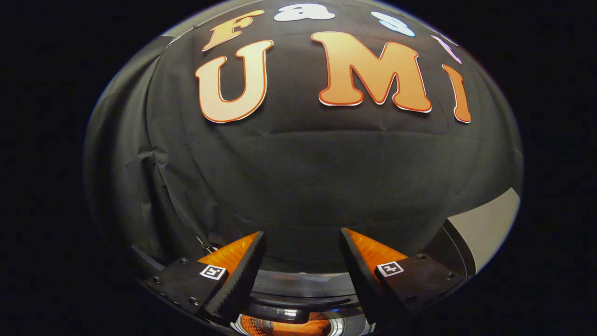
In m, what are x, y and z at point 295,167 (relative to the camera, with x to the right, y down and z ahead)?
(-0.021, -0.025, 0.480)

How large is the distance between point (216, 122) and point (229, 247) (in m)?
0.511

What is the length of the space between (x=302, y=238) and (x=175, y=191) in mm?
651

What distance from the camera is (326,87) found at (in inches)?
14.09

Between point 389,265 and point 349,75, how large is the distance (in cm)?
47.2

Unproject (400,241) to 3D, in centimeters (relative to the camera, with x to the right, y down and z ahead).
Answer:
(47.2, 37.1, 56.8)

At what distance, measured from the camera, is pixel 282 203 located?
1.811ft

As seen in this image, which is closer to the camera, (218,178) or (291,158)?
(291,158)

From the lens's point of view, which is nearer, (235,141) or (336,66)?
(336,66)

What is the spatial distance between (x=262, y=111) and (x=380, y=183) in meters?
0.461

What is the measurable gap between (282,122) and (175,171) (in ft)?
1.830

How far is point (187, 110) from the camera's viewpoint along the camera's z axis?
1.442ft

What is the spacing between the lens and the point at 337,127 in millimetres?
408

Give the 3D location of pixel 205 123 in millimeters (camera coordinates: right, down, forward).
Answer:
(-365, -219, 463)

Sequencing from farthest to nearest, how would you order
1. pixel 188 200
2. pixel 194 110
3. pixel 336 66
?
pixel 188 200 > pixel 194 110 > pixel 336 66

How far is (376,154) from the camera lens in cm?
42.4

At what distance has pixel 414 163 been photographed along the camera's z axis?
413mm

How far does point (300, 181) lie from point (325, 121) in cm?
23.4

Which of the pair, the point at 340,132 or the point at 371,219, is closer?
the point at 340,132

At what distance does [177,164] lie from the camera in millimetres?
520

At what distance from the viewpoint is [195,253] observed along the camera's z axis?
26.02 inches

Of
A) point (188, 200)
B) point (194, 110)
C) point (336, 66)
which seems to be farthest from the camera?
point (188, 200)

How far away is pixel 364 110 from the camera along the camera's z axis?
1.222 ft
